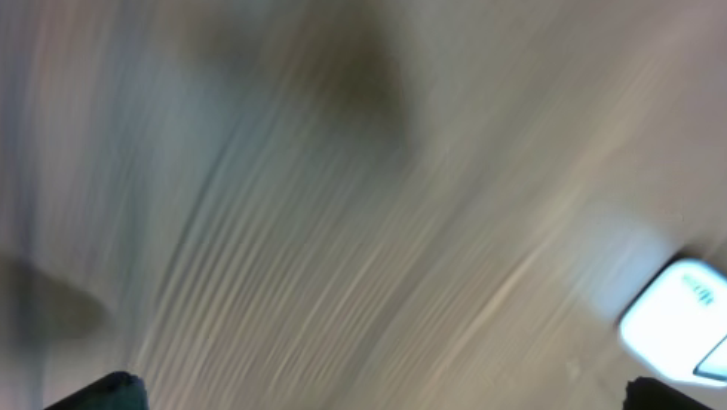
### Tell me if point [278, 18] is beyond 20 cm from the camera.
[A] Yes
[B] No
[B]

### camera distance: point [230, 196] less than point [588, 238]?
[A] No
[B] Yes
[B]

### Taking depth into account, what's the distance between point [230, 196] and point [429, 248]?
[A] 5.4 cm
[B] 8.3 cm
[B]

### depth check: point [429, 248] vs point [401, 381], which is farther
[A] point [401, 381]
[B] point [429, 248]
[A]

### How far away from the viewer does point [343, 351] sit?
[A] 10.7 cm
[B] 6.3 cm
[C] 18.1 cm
[C]

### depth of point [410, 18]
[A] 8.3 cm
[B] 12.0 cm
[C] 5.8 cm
[B]

